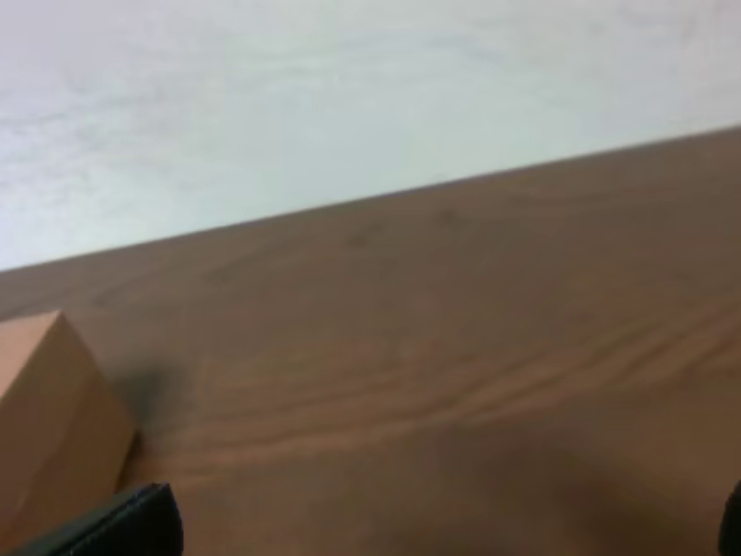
### For alignment with the box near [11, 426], is a left correction of the hand required? Yes or no?
Yes.

### Is the box beyond where the jaws end up after a 35 cm advance along their pointing direction? Yes or no?
No.

